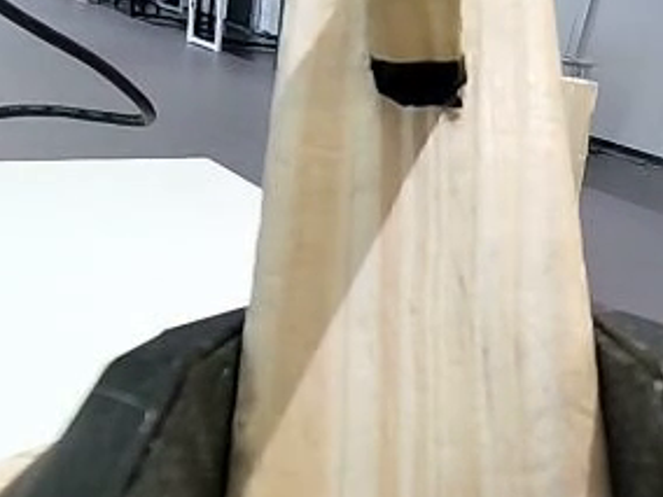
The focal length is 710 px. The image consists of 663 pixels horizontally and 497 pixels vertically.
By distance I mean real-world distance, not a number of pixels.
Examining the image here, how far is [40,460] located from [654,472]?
0.188 ft

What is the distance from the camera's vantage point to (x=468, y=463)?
7.6cm

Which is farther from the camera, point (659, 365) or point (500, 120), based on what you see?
point (500, 120)

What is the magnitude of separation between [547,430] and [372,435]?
20 millimetres

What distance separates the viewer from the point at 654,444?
0.07 m

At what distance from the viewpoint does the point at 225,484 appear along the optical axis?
3.24 inches

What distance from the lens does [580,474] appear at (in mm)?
74

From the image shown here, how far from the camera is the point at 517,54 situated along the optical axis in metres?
0.10

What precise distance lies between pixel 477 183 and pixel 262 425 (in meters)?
0.04

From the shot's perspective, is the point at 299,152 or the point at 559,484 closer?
the point at 559,484

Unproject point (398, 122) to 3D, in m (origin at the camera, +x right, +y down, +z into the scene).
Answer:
(0.009, -0.017, 0.095)

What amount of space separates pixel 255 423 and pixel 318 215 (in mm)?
27

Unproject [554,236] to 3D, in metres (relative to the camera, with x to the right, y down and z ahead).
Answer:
(0.028, -0.001, 0.086)

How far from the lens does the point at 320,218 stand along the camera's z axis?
0.302ft

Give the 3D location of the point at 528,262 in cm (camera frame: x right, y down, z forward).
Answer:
(2.4, 0.2, 8.5)

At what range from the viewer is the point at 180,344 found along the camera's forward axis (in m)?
0.08

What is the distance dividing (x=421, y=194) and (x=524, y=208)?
0.01 metres

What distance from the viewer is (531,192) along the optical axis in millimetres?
89

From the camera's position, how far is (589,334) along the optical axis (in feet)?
0.27
